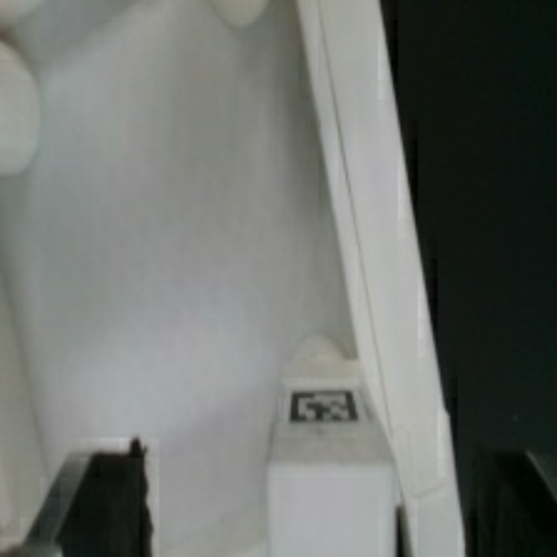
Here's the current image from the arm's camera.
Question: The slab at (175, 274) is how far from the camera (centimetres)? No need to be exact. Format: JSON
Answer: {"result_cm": 18}

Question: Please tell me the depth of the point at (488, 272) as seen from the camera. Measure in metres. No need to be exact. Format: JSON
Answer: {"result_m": 0.17}

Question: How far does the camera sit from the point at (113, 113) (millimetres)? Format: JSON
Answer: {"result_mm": 179}

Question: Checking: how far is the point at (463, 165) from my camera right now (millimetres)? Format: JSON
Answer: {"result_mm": 171}

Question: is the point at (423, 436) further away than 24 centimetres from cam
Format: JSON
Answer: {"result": false}

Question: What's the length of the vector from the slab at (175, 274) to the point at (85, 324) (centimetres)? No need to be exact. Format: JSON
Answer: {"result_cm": 5}

